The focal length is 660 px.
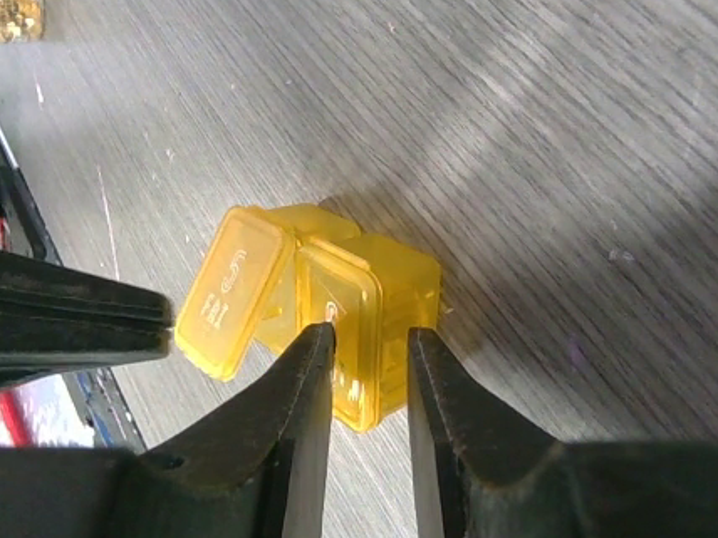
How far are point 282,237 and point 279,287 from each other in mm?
15

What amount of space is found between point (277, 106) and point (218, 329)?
0.233 feet

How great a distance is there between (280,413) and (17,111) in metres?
0.43

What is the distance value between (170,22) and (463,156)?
14.6 cm

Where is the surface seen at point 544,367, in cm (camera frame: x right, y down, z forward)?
(3.8, 2.0, 13.5)

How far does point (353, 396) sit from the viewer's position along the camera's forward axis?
0.15m

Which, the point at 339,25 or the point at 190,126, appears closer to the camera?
the point at 339,25

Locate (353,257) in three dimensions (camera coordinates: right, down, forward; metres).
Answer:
(-0.001, -0.003, 0.145)

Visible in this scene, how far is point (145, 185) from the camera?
29.0cm

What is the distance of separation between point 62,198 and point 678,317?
37.9 cm

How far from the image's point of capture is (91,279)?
0.445 ft

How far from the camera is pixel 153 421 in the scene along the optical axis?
362mm

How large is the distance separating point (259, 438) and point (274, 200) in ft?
0.42

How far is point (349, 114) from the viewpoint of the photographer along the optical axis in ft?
0.54

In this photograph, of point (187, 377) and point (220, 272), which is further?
point (187, 377)

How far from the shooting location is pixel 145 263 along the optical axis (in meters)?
0.31

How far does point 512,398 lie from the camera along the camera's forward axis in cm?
14.4

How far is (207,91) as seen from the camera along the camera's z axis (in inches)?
8.83

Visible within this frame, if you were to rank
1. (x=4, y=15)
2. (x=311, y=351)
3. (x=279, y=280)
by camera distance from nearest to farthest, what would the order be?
(x=311, y=351) < (x=279, y=280) < (x=4, y=15)

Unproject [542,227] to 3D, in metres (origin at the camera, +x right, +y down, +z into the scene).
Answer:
(0.036, -0.008, 0.127)

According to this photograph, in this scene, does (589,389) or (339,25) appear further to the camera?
(339,25)

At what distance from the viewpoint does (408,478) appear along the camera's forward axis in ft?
0.60

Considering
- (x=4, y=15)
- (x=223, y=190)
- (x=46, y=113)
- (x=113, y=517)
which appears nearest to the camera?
(x=113, y=517)
